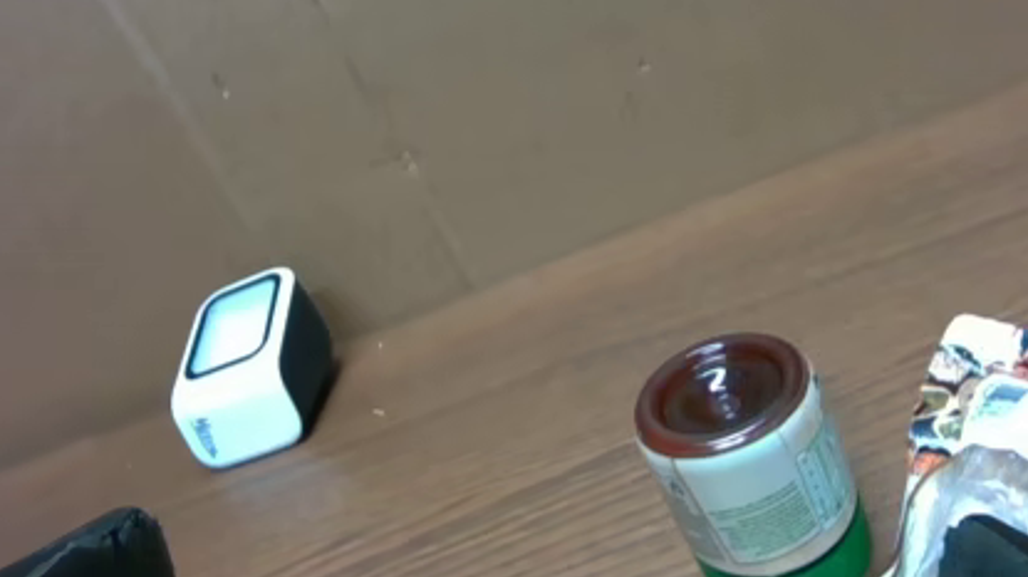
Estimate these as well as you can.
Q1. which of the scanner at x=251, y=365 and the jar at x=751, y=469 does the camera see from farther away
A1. The scanner

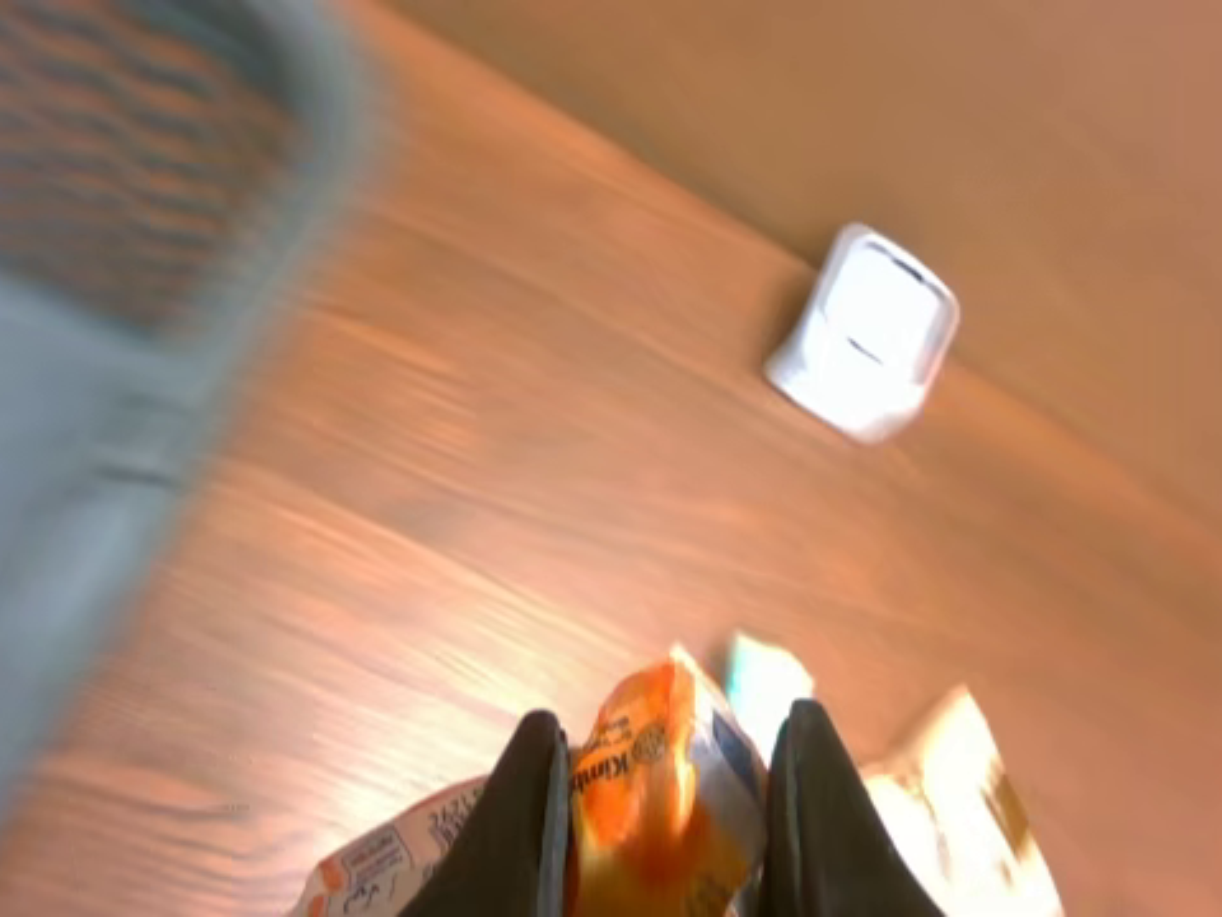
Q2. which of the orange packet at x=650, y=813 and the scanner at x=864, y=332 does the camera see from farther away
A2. The scanner

